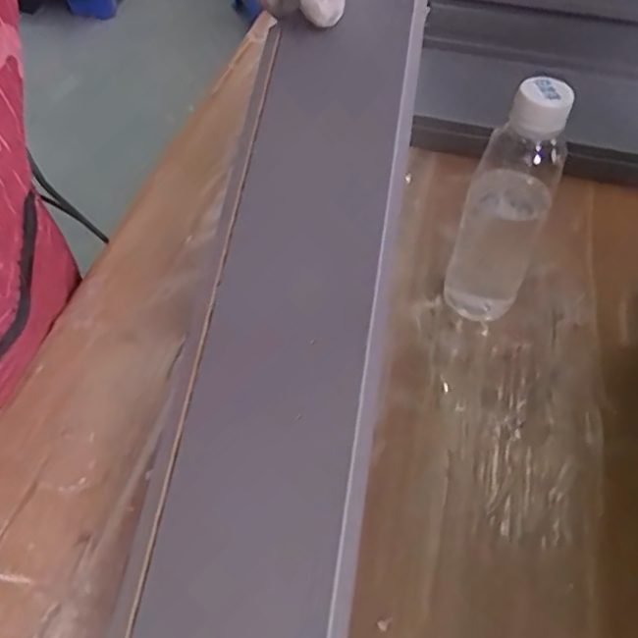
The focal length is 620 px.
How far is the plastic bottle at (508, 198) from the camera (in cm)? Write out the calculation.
Edges: (550, 77), (469, 320)
Physical size ≈ 18.0 cm
Size in the image = sqrt((550 - 469)^2 + (320 - 77)^2) = 256 px
Distance = focal length * physical size / size in the image = 620 * 18.0 / 256 = 43.6 cm
